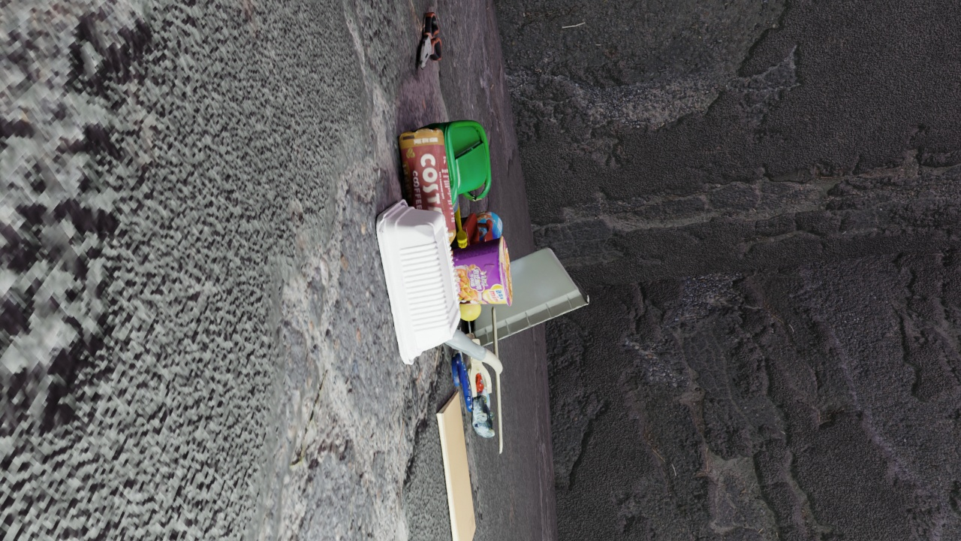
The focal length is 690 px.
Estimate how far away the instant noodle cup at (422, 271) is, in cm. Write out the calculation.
Edges: (403, 199), (432, 348)
Real size ≈ 17.6 cm
Apparent size = √((432 − 403)² + (348 − 199)²) = 152 px
Distance from the camera = focal length × real size / apparent size = 690 × 17.6 / 152 = 79.9 cm
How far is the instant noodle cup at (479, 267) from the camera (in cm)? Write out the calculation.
Edges: (500, 236), (500, 304)
Real size ≈ 10.6 cm
Apparent size = 304 − 236 = 68 px
Distance from the camera = focal length × real size / apparent size = 690 × 10.6 / 68 = 107.6 cm
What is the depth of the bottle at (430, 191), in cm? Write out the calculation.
Edges: (434, 129), (448, 241)
Real size ≈ 14.5 cm
Apparent size = √((448 − 434)² + (241 − 129)²) = 113 px
Distance from the camera = focal length × real size / apparent size = 690 × 14.5 / 113 = 88.5 cm
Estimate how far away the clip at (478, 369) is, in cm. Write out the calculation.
Edges: (472, 334), (480, 395)
Real size ≈ 10.0 cm
Apparent size = √((480 − 472)² + (395 − 334)²) = 62 px
Distance from the camera = focal length × real size / apparent size = 690 × 10.0 / 62 = 111.3 cm
